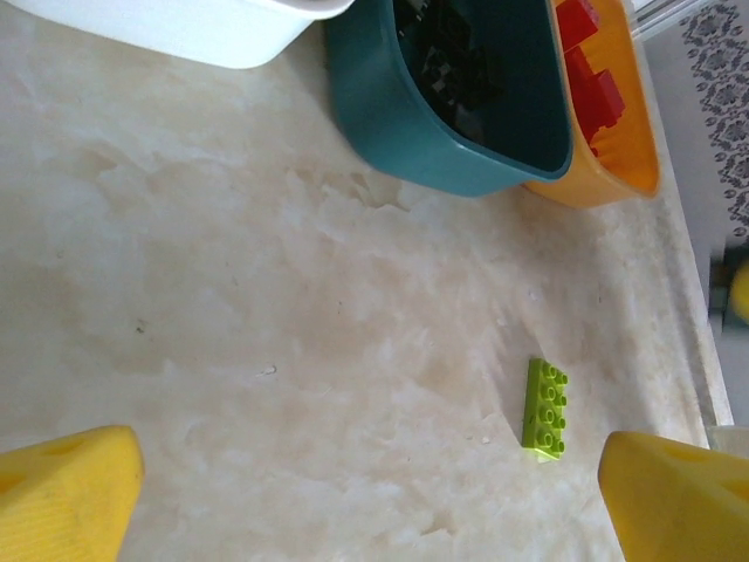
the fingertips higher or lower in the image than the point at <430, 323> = Lower
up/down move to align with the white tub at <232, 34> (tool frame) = 8.2 cm up
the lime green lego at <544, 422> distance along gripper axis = 16.9 cm
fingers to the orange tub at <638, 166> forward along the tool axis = 35.7 cm
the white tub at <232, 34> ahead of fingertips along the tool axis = 14.5 cm
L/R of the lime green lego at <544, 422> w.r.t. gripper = Right
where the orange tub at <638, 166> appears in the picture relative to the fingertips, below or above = Above
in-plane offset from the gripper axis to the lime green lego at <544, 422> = 11.8 cm right; 14.7 cm down
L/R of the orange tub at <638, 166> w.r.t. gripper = Right
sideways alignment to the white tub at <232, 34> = 5.7 cm left
